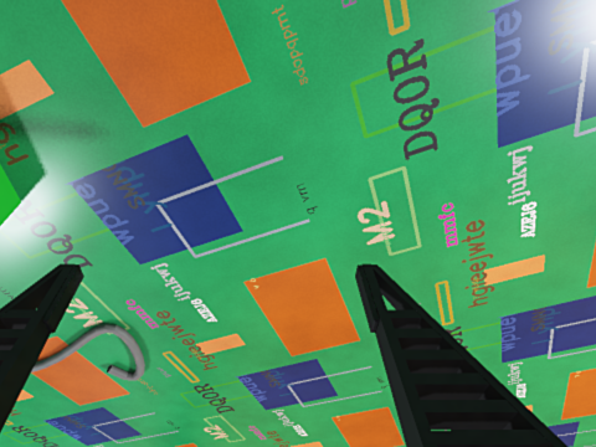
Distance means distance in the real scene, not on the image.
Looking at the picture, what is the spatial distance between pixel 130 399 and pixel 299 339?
14.2cm

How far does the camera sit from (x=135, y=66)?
124 millimetres

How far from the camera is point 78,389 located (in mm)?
251

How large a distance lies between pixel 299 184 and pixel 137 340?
148 millimetres

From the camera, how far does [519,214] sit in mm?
180

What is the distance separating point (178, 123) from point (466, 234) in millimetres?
142

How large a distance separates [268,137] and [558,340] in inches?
9.01

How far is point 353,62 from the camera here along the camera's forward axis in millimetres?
131

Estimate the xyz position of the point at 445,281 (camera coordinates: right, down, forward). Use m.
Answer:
(0.078, 0.031, 0.206)

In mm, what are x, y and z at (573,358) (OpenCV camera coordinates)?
(180, 89, 262)

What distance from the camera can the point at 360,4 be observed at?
0.394 feet

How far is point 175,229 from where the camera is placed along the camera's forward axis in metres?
0.169

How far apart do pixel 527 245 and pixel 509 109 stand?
3.06 inches

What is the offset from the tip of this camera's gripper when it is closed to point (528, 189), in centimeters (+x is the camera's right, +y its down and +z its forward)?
(11.9, -2.6, 8.3)

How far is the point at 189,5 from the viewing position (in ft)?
0.377

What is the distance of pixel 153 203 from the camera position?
159mm

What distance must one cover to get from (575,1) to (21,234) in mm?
235

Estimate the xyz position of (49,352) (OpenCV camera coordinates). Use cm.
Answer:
(-16.0, 8.2, 22.2)

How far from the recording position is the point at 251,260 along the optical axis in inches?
7.31
